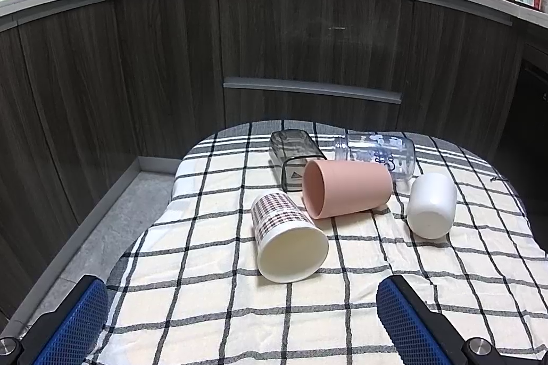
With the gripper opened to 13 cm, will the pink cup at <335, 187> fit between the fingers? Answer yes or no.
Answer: Yes.
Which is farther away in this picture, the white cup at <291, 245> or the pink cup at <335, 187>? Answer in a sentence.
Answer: Depth comparison of the white cup at <291, 245> and the pink cup at <335, 187>: the farther is the pink cup.
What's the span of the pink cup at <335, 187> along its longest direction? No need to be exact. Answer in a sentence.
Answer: Taking its longest dimension, the pink cup at <335, 187> measures about 12 cm.
